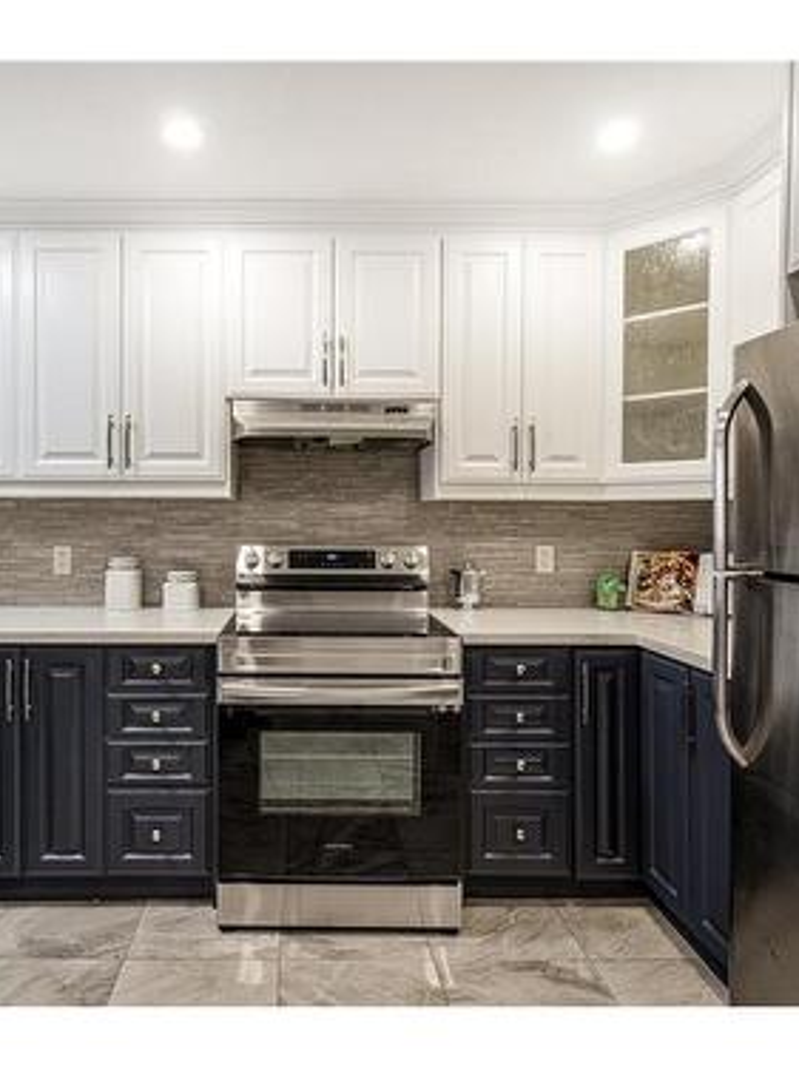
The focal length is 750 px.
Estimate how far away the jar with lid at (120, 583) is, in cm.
286.3
